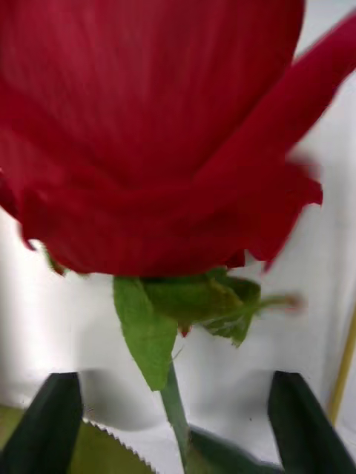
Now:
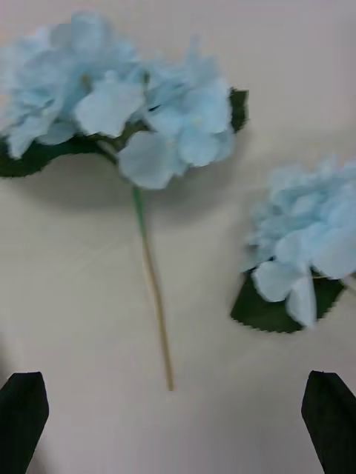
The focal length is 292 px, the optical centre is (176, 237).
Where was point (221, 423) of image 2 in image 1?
out of view
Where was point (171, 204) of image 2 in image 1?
out of view
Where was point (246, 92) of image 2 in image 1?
out of view
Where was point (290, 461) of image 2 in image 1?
out of view
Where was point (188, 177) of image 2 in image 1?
out of view
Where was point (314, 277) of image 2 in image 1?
out of view
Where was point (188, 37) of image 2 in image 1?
out of view
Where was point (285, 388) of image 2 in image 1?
out of view
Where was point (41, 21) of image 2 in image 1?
out of view
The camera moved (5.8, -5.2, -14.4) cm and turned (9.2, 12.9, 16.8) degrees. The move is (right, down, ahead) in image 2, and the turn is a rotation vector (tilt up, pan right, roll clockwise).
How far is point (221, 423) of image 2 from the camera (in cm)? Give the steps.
Same point in image 1: out of view, so can't triangulate
Estimated depth ≈ 25.3 cm
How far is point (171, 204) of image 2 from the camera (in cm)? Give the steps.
Same point in image 1: out of view, so can't triangulate
Estimated depth ≈ 26.2 cm
